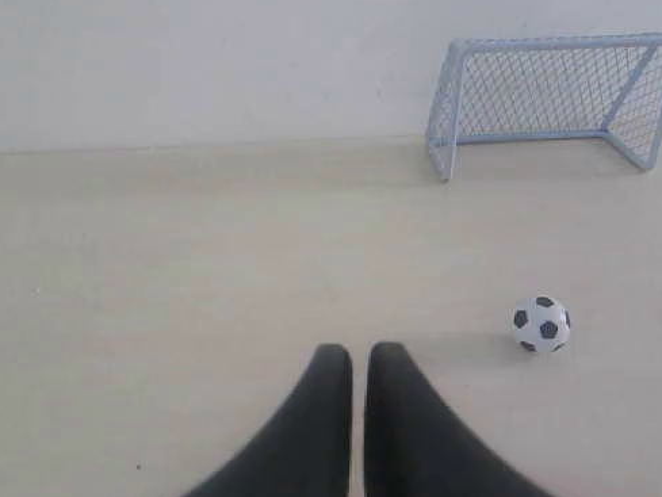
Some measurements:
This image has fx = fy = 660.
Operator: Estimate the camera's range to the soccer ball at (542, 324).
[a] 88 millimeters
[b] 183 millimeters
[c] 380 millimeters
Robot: c
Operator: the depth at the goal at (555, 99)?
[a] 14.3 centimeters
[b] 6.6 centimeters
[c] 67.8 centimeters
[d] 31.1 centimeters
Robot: c
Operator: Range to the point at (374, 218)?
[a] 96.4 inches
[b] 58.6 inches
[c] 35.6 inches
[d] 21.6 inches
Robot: d
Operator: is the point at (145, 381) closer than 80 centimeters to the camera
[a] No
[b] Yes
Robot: b
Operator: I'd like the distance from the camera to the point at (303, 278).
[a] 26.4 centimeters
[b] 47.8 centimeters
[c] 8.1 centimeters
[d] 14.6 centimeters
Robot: b
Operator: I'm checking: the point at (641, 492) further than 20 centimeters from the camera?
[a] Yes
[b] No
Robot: a
